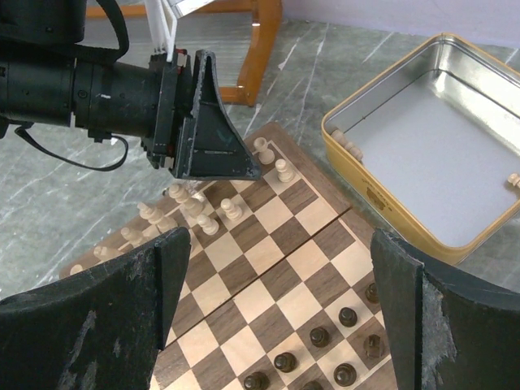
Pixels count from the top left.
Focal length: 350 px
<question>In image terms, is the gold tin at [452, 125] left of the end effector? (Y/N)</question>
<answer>N</answer>
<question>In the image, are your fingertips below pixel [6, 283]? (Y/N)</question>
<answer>N</answer>
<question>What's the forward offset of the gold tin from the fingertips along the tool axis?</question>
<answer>8.9 in</answer>
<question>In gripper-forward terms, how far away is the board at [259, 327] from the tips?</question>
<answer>1.1 in</answer>
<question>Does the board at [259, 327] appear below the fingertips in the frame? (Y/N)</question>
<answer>Y</answer>
